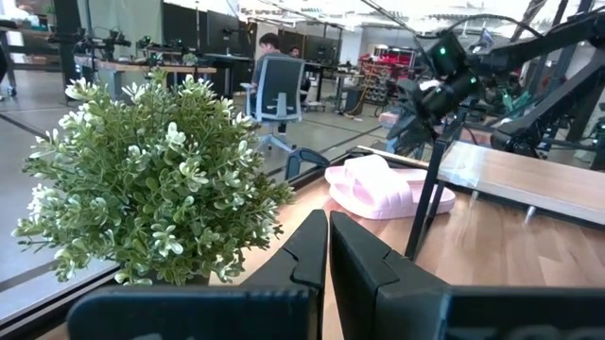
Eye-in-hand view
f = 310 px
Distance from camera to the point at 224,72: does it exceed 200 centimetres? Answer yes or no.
yes
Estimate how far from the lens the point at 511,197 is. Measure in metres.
about 0.321 metres
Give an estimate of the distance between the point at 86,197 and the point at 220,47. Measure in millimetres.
about 4746 millimetres
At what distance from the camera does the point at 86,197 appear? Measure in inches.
about 7.6 inches
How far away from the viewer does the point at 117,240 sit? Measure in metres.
about 0.201 metres
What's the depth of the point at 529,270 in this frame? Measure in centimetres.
about 44.2 centimetres
